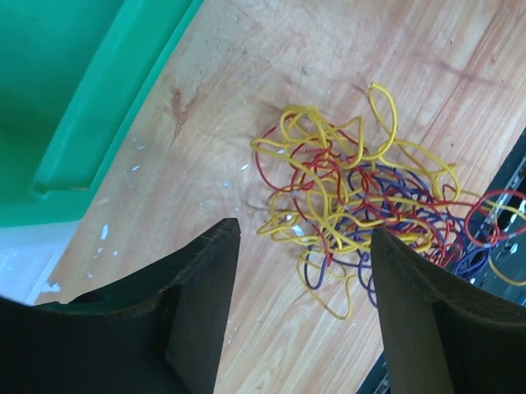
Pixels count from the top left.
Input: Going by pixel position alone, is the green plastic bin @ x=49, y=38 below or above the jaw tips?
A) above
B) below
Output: A)
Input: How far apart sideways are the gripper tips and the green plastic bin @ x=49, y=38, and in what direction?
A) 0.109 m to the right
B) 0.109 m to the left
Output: B)
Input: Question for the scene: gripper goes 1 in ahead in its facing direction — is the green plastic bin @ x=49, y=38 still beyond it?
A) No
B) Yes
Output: B)
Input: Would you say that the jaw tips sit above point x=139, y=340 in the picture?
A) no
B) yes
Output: B)
